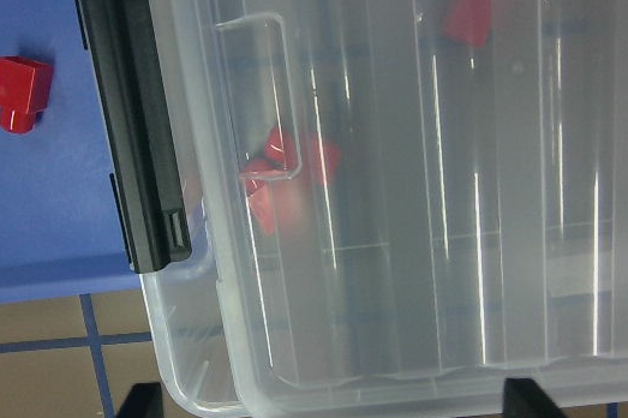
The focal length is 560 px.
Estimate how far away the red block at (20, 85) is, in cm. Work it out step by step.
True size ~ 5.9 cm
Edge pixels: (12, 132), (26, 58)
Apparent size = sqrt((26 - 12)**2 + (132 - 58)**2) = 75 px
Distance from the camera = focal length * true size / apparent size = 560 * 5.9 / 75 = 44.1 cm
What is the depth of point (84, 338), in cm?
51.1
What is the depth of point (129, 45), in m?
0.283
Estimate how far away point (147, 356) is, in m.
0.514
